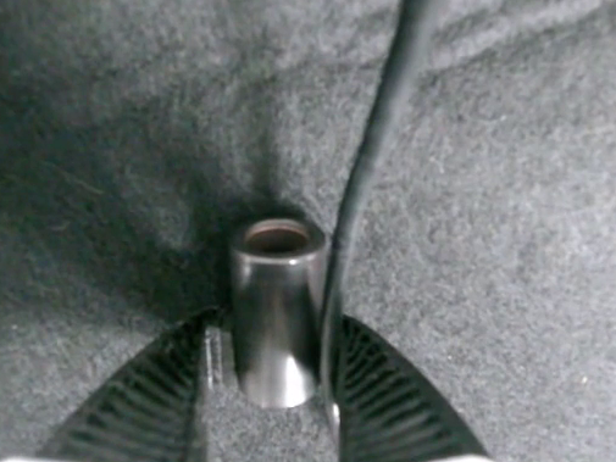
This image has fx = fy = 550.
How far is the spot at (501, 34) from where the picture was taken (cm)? 14.2 centimetres or so.
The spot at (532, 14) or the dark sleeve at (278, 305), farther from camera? The spot at (532, 14) is more distant.
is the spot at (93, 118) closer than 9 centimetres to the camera No.
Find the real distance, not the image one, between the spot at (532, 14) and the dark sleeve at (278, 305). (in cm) They're about 9.7 centimetres apart.
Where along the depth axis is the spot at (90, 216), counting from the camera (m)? The depth is 0.142 metres.
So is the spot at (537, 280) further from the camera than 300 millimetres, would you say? No.
